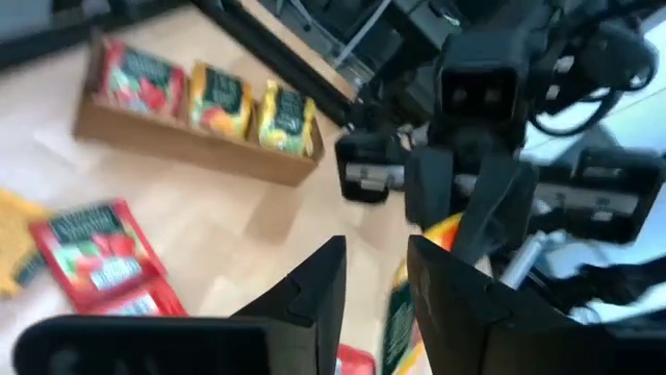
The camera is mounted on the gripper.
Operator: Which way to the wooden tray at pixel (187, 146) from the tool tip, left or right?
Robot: left
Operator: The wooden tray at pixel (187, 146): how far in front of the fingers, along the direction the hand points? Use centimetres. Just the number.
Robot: 23.6
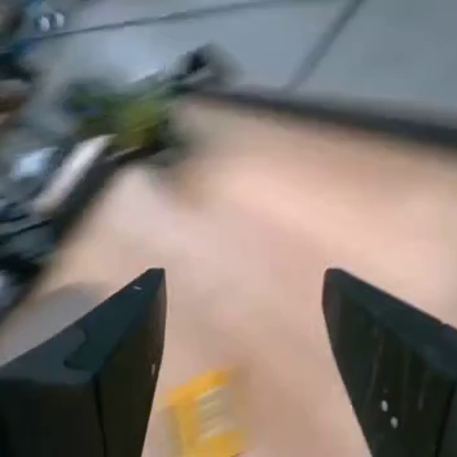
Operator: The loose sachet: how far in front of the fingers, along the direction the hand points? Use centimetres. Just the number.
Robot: 14.4
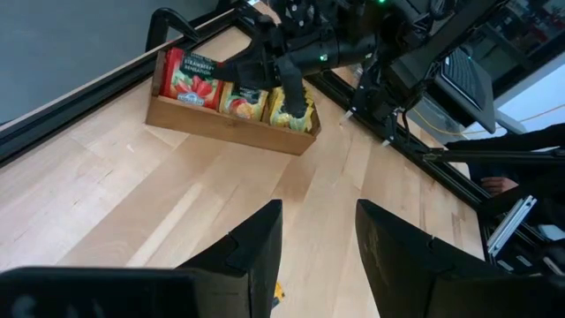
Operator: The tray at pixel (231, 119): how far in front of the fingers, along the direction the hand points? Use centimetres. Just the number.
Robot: 28.9
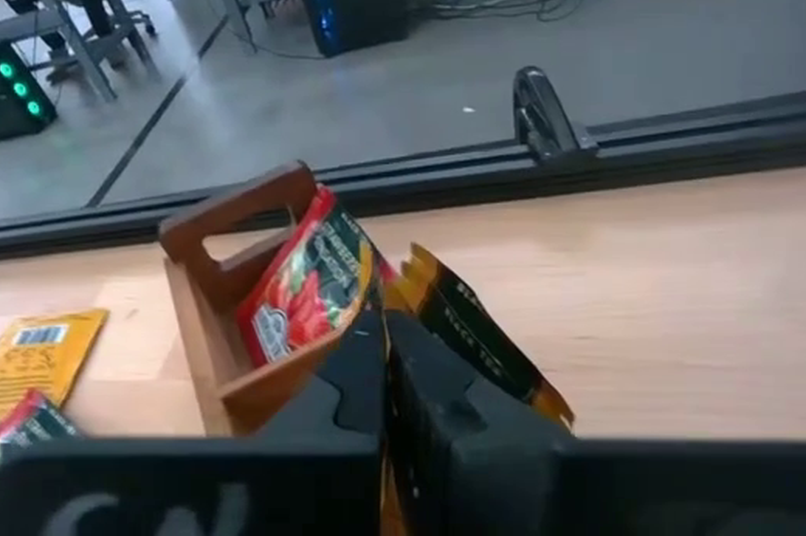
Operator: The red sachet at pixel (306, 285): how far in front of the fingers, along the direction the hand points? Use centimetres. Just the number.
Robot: 8.5
